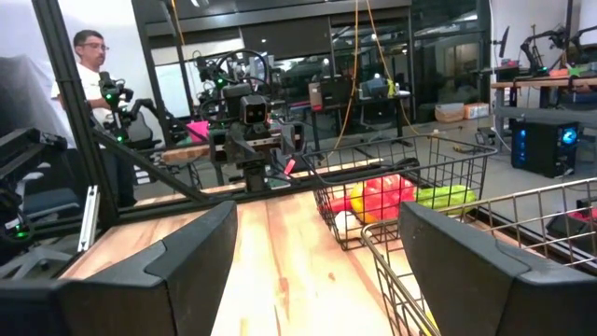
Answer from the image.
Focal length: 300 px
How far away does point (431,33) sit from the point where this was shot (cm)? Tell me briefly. Approximately 420.0 centimetres.
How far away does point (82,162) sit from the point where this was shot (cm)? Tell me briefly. Approximately 68.1 centimetres.
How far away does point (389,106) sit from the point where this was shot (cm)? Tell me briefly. Approximately 434.3 centimetres.
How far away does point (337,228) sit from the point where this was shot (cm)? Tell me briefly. Approximately 51.3 centimetres.
